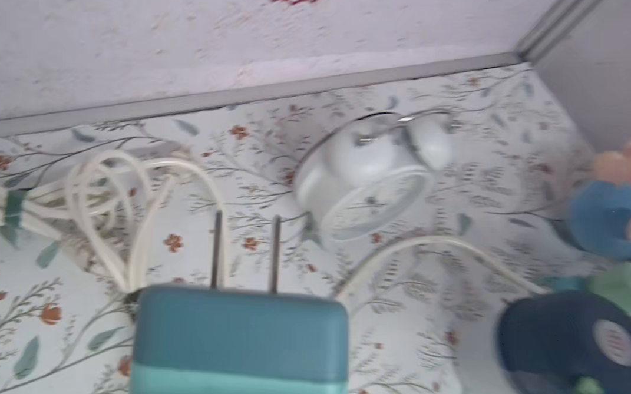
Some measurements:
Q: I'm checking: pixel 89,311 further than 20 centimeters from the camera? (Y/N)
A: Y.
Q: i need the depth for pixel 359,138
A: 31.0 centimeters.
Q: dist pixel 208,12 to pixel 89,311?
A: 27.8 centimeters.
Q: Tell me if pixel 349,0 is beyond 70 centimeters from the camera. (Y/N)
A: N.
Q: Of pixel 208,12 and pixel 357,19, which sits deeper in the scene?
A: Pixel 357,19.
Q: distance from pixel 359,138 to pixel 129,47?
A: 23.6 centimeters.
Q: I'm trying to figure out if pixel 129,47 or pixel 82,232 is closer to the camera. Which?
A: Pixel 82,232.
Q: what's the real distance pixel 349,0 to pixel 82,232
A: 35.3 centimeters.
